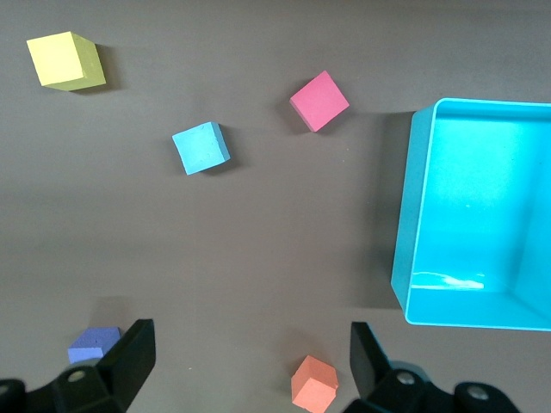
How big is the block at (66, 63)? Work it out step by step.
Real span: about 7.6 cm
Endpoints: (60, 34), (72, 90)
Span in pixels = sqrt((72 - 60)^2 + (90 - 34)^2) = 57 px
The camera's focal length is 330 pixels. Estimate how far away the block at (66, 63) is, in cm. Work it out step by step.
Distance from the camera = focal length * real span / span in pixels = 330 * 7.6 / 57 = 44.0 cm
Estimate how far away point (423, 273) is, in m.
0.57
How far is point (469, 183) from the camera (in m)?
0.54
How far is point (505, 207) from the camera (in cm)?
54.2
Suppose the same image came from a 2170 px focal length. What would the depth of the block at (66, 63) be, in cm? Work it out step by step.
Distance from the camera = focal length * real span / span in pixels = 2170 * 7.6 / 57 = 289.3 cm
